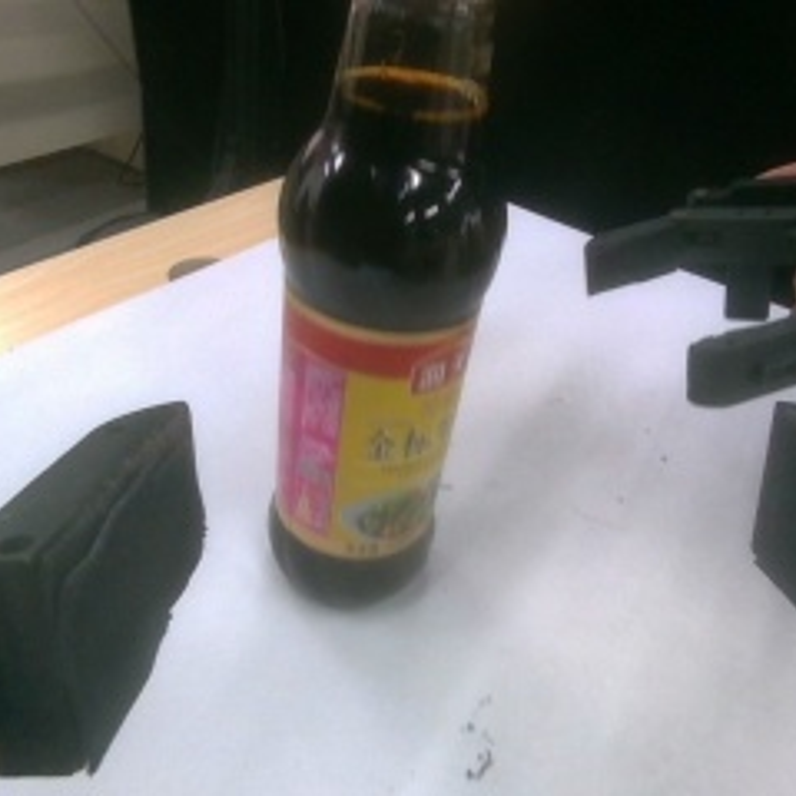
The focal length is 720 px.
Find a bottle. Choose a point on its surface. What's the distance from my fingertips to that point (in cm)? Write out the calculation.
Where the fingertips would meet: pixel (473, 439), depth ≈ 11.2 cm
Bottle: pixel (389, 313), depth ≈ 19.4 cm
Ahead = object depth - fingertip depth = 19.4 - 11.2 = 8.2 cm
Right of the fingertips ≈ -1.5 cm
Down from the fingertips ≈ -2.9 cm
Total distance = √(ahead² + right² + down²) = √(8.2² + (-1.5)² + (-2.9)²) = 8.8 cm
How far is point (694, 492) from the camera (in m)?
0.367
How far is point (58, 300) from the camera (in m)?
0.449
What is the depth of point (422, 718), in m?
0.250
